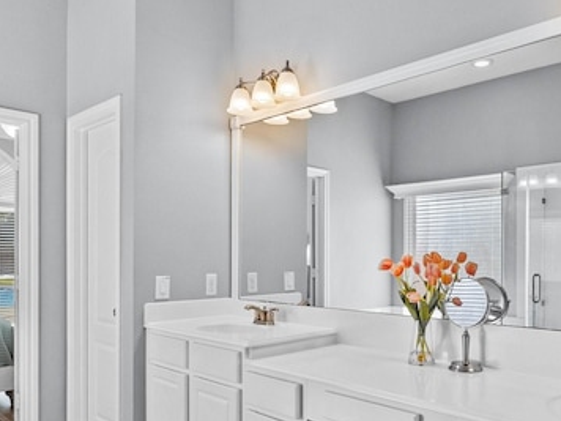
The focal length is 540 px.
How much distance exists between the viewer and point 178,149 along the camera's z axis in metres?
3.11

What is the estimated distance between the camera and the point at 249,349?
217 centimetres

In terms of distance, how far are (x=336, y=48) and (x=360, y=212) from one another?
2.77 ft

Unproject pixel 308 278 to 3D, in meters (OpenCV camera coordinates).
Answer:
(0.14, 0.34, 2.68)

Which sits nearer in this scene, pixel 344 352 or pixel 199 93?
pixel 344 352

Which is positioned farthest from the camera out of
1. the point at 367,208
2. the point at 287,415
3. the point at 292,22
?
the point at 292,22

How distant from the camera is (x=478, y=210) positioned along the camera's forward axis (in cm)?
199

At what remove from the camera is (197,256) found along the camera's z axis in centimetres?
315

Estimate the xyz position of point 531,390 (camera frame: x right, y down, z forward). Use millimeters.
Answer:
(784, 560, 1539)

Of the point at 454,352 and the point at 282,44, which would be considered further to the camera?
the point at 282,44

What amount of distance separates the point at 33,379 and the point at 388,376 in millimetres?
2480

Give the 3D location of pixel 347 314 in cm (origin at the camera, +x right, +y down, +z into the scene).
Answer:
(31, 49, 245)

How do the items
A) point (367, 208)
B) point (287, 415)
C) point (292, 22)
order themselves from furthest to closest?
point (292, 22) → point (367, 208) → point (287, 415)

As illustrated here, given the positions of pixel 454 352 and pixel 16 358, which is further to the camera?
pixel 16 358

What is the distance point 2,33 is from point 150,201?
1411mm

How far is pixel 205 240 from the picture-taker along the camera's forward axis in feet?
10.4

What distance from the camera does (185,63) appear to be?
3.18 meters

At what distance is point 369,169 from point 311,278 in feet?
2.07

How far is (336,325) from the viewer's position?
2.51m

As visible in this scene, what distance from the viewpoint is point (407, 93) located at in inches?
90.6

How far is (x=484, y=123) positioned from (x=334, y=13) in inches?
41.2

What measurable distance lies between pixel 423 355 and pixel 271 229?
4.14 ft

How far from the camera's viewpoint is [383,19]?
2447 millimetres
